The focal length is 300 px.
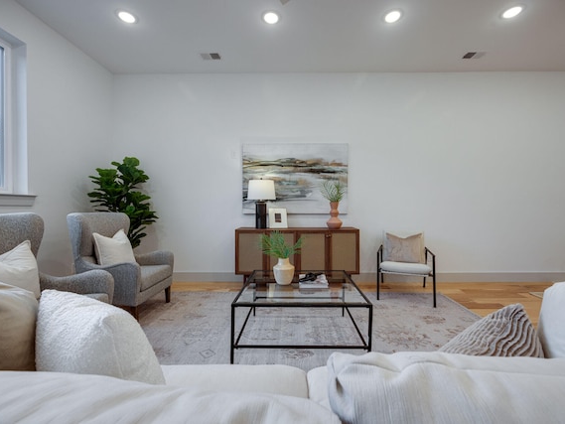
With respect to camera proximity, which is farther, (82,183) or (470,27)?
(82,183)

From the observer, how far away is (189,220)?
13.9 ft

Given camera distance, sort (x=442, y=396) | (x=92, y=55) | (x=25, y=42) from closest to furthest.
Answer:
(x=442, y=396)
(x=25, y=42)
(x=92, y=55)

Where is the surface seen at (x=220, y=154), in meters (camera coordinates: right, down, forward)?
(-0.87, -0.82, 4.22)

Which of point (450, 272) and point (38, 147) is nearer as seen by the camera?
point (38, 147)

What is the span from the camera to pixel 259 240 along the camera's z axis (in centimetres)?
376

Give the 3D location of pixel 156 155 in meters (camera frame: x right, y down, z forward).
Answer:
(-1.79, -0.81, 4.25)

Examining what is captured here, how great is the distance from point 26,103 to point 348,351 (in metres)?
3.70

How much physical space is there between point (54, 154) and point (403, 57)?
13.8 ft

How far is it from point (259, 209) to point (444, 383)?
3.58m

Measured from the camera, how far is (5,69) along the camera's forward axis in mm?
2847

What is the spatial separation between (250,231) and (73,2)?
9.37ft

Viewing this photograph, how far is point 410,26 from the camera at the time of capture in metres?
3.03

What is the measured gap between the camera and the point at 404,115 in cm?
414

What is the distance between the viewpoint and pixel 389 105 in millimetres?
4138

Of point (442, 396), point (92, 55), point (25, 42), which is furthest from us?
point (92, 55)

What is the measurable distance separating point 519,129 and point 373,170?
212cm

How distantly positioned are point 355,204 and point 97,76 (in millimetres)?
3839

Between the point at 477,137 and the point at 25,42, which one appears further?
the point at 477,137

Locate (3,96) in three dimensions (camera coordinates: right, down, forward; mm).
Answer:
(-2631, -1088, 2851)

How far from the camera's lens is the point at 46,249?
10.3 ft

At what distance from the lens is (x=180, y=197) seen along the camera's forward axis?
424 cm

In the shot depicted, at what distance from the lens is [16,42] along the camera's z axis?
285 centimetres
